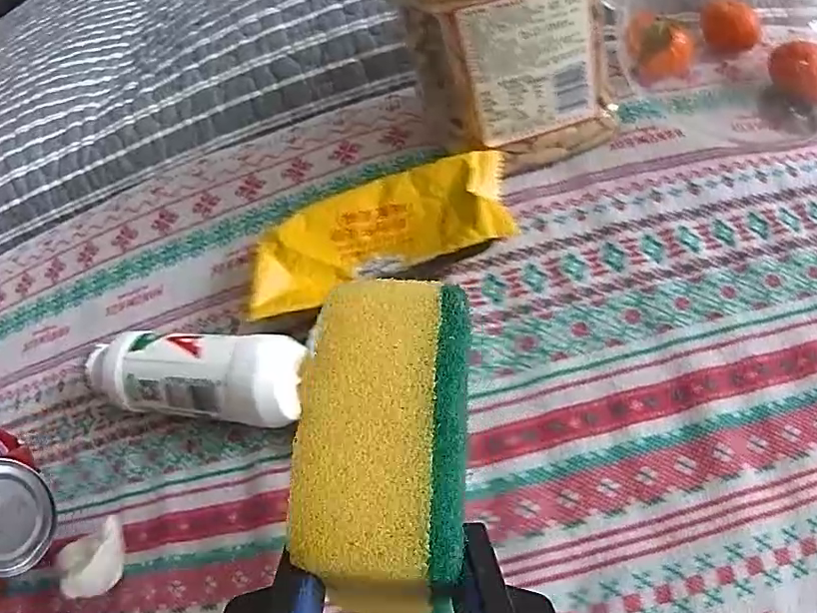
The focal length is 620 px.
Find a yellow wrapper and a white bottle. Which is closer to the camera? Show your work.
Yellow wrapper: at (410, 218), depth ~ 26.8 cm
White bottle: at (216, 375), depth ~ 23.4 cm
Depths: 23.4 < 26.8
Closer: white bottle
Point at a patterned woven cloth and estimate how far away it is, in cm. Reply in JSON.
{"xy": [804, 421], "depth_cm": 18.8}
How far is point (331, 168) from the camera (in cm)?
31.5
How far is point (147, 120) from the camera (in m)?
0.355
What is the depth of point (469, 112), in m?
0.252
